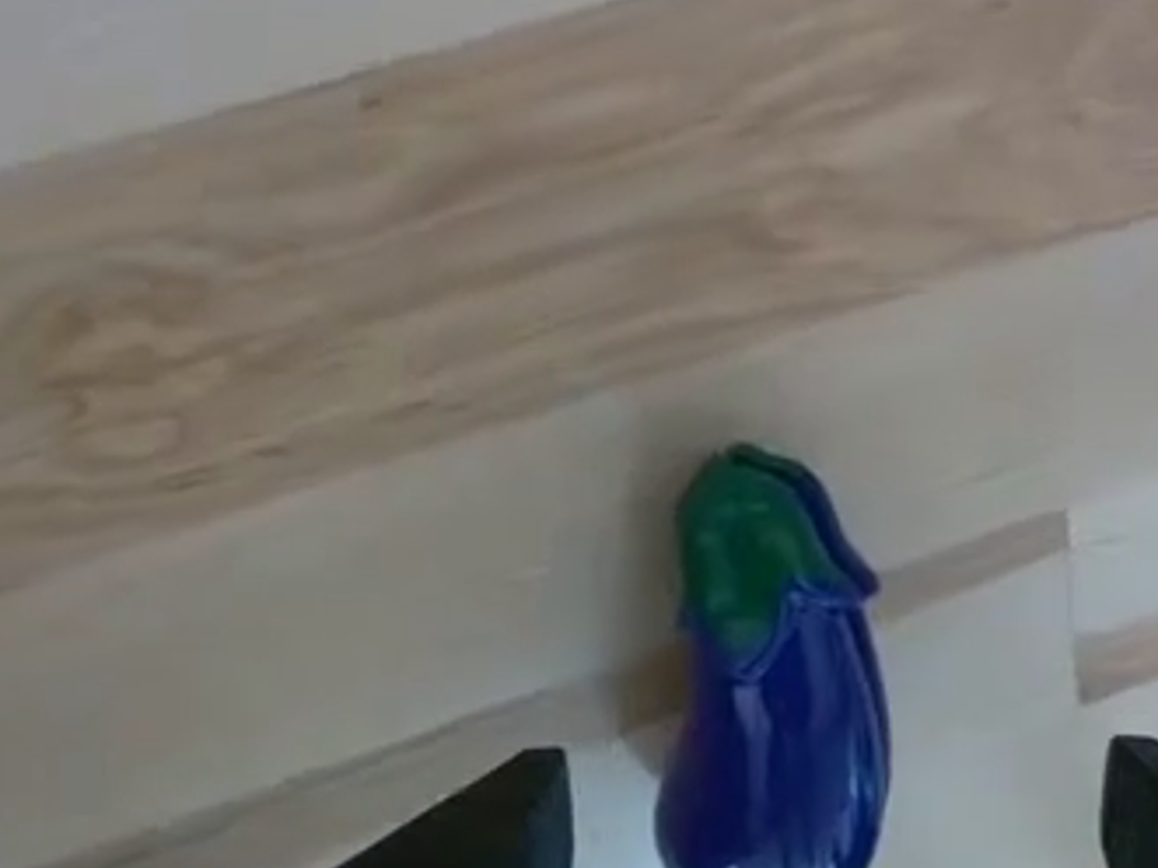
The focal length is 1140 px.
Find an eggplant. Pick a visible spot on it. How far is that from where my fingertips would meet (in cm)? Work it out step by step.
Where the fingertips would meet: at (834, 795), depth ≈ 11.0 cm
Eggplant: at (771, 747), depth ≈ 16.2 cm
Forward = object depth - fingertip depth = 16.2 - 11.0 = 5.2 cm
Right of the fingertips ≈ -0.4 cm
Down from the fingertips ≈ 0.2 cm
Total distance = sqrt(forward^2 + right^2 + down^2) = sqrt(5.2^2 + (-0.4)^2 + 0.2^2) = 5.2 cm
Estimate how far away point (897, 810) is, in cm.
21.4
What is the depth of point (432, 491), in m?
0.158
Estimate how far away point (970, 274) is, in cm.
16.6
